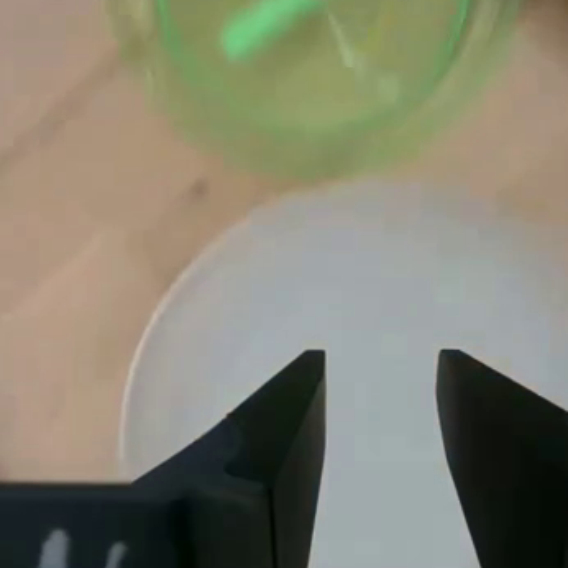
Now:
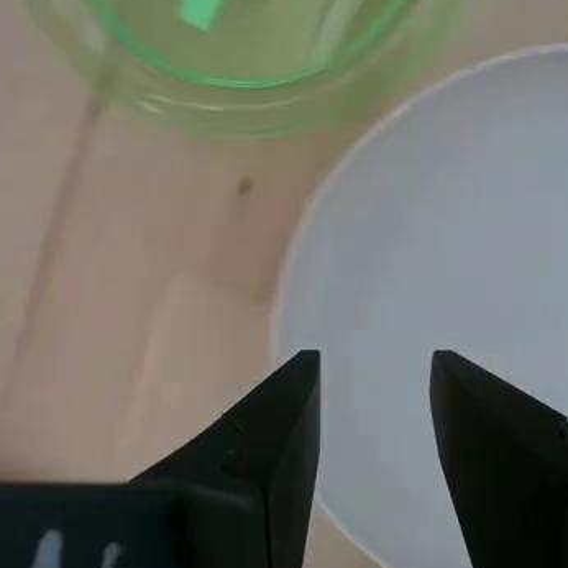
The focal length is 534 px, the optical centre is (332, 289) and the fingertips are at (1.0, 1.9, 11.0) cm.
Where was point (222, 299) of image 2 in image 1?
[131, 268]
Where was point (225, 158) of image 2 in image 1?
[193, 160]
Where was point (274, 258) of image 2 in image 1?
[192, 256]
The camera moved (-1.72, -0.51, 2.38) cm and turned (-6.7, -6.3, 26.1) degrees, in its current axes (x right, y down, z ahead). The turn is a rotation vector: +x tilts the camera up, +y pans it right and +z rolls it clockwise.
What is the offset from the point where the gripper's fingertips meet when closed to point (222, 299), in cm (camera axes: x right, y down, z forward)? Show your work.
Same point in image 1: (131, 268)
Lens distortion: small
Corrected for the turn = (131, 268) rotated by (6.7, 6.3, -26.1) degrees = (191, 284)
Parallax in x = 191 - 222 = -31 px
Pixels from centre = 191 - 332 = -141 px
Depth = (focal length * move right - pixels from centre * move ahead) / parallax = (534 * (-1.72) - (-141) * 2.38) / (-31) = (-918.48 - (-335.58)) / (-31) = -582.9 / (-31) = 18.8 cm
Right of the camera = (x - centre x) * depth / focal length = (222 - 332) * 18.8 / 534 = -3.9 cm
Down from the camera = (y - centre y) * depth / focal length = (299 - 289) * 18.8 / 534 = 0.4 cm
Offset = (right, down, depth) - fingertips = (-3.9, 0.4, 18.8) - (1.0, 1.9, 11.0) = (-4.9, -1.5, 7.8) cm
Would the fingertips close on that exact spot? no
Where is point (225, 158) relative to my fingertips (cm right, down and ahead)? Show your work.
Same point in image 1: (193, 160)
Lens distortion: small
Corrected for the turn = (193, 160) rotated by (6.7, 6.3, -26.1) degrees = (193, 161)
Parallax in x = 193 - 225 = -32 px
Pixels from centre = 193 - 332 = -139 px
Depth = (focal length * move right - pixels from centre * move ahead) / parallax = (534 * (-1.72) - (-139) * 2.38) / (-32) = (-918.48 - (-330.82)) / (-32) = -587.66 / (-32) = 18.4 cm
Right of the camera = (x - centre x) * depth / focal length = (225 - 332) * 18.4 / 534 = -3.7 cm
Down from the camera = (y - centre y) * depth / focal length = (158 - 289) * 18.4 / 534 = -4.5 cm
Offset = (right, down, depth) - fingertips = (-3.7, -4.5, 18.4) - (1.0, 1.9, 11.0) = (-4.7, -6.4, 7.4) cm
Would the fingertips close on that exact spot? no
